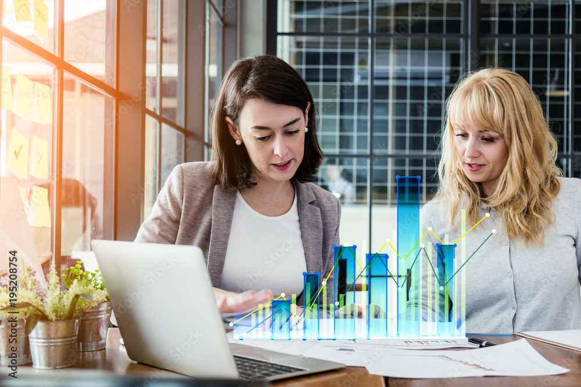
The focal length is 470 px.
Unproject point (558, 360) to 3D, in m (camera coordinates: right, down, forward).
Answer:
(0.57, 0.35, 1.00)

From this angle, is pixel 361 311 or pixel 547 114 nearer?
pixel 361 311

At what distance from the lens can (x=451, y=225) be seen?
1.62 metres

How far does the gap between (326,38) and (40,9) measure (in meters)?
2.95

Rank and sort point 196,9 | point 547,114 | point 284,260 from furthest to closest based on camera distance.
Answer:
point 547,114, point 196,9, point 284,260

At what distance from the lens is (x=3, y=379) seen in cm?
59

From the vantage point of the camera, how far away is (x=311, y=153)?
70.2 inches

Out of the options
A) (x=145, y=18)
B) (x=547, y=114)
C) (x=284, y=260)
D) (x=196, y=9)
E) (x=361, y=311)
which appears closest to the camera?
(x=361, y=311)

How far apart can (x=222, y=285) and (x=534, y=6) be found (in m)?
3.93

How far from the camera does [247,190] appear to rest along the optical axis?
167 centimetres

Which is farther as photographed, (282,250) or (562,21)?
(562,21)

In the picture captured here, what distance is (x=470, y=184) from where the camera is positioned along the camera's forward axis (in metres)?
1.65

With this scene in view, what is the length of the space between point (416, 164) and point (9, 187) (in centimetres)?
340

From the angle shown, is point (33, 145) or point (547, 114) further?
point (547, 114)

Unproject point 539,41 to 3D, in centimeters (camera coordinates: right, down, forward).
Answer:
(208, -127, 393)

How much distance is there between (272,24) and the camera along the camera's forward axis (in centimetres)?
385

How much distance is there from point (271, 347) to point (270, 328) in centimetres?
11

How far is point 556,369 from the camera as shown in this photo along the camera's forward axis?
36.3 inches

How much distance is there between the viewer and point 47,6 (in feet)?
4.60

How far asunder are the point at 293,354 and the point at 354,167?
3080mm

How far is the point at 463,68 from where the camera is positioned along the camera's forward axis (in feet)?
12.4

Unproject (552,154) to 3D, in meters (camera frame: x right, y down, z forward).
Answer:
(0.93, -0.14, 1.67)

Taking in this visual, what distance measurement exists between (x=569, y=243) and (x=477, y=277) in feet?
1.08
